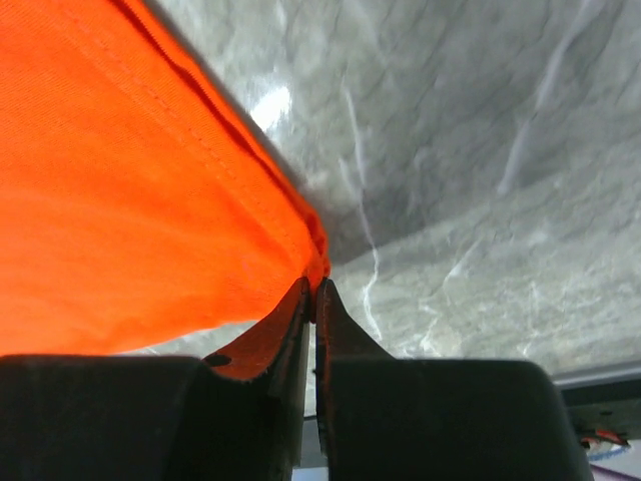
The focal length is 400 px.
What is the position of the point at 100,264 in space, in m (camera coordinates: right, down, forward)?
(-0.091, 0.010, 0.157)

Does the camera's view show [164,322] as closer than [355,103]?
No

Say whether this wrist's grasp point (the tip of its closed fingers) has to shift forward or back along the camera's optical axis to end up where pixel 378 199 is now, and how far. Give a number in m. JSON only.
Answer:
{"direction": "back", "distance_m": 0.021}

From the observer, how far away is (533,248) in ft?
0.452

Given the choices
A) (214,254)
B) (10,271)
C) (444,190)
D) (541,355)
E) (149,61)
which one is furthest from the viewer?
(541,355)

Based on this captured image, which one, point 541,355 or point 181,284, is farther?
point 541,355

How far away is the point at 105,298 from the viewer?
0.175 metres

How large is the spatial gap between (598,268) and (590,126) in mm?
65

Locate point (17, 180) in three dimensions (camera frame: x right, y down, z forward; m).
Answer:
(-0.102, -0.019, 0.127)

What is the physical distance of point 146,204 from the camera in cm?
12.9

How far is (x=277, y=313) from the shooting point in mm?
107

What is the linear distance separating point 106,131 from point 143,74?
0.078 feet

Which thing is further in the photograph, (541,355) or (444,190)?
(541,355)

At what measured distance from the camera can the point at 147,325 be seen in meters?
0.191

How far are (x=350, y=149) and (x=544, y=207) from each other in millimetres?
64

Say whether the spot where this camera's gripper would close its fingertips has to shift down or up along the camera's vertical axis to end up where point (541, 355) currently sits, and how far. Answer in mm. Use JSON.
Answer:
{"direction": "down", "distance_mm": 40}

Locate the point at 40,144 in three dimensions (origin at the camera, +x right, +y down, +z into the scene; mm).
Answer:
(-86, -28, 116)

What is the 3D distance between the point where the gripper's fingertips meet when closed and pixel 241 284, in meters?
0.031

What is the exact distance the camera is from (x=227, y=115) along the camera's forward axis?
0.351 ft

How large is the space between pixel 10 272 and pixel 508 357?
0.234 metres

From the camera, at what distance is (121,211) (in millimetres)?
133

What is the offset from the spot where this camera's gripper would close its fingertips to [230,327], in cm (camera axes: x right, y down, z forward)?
(-4.3, 2.6, 4.7)

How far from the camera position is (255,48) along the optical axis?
9.5cm

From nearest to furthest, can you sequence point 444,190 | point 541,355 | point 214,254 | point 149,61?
1. point 149,61
2. point 444,190
3. point 214,254
4. point 541,355

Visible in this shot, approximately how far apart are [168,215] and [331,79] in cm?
7.1

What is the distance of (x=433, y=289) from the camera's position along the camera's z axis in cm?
16.1

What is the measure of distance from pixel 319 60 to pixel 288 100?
0.046ft
